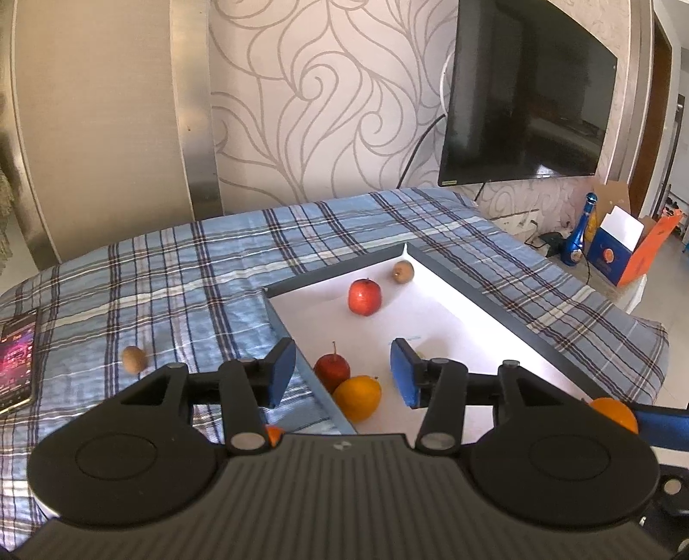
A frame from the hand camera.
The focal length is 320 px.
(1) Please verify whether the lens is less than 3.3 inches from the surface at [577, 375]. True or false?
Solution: false
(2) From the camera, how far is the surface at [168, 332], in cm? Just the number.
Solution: 28.5
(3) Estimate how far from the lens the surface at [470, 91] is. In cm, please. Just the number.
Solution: 54.9
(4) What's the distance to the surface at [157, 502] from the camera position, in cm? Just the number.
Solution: 3.9
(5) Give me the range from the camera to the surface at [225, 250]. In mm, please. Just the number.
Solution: 400
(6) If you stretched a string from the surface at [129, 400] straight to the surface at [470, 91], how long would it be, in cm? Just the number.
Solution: 70.3
